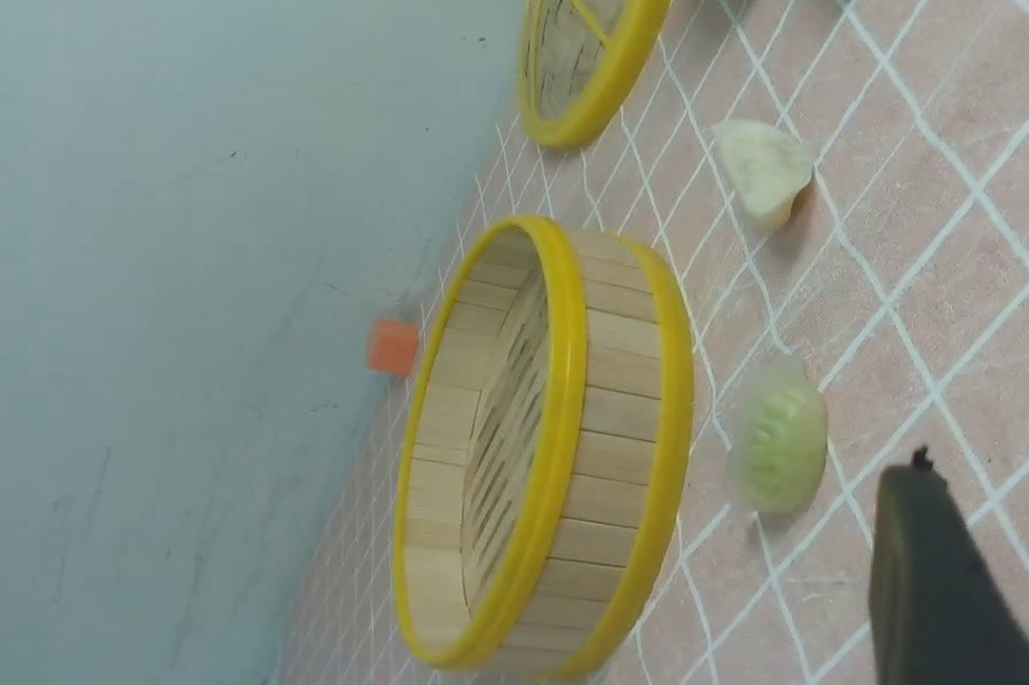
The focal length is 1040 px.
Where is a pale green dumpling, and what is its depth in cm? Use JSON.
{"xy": [778, 433], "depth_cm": 35.6}
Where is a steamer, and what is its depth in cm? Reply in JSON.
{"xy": [614, 433], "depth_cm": 43.0}
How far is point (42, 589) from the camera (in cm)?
103.0
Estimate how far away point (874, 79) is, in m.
0.380
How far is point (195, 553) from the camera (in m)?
1.050
